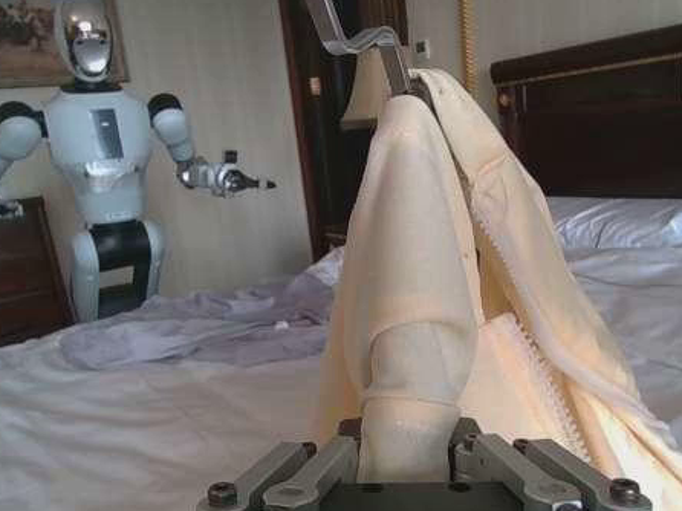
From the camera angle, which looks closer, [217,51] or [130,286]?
[130,286]

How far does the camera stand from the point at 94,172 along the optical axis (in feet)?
5.818

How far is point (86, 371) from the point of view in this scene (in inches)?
45.34

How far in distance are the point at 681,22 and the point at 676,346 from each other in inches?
53.72

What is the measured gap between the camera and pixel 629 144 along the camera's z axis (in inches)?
77.42

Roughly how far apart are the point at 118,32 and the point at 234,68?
65.2cm

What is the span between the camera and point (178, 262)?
3586 mm

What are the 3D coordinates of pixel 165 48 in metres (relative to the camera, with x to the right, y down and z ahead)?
(-0.958, -1.135, 3.432)

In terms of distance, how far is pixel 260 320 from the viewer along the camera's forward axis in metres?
1.229

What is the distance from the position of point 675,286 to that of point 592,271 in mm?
189

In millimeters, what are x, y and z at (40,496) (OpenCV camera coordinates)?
(-361, 290, 721)

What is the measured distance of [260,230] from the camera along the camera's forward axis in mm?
3841

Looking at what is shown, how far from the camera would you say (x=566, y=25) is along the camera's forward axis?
213.4cm

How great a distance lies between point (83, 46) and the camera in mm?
1682

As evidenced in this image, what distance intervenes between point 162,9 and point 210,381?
2.919 m

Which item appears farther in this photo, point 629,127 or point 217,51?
point 217,51

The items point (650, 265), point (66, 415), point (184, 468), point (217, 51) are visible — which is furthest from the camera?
point (217, 51)
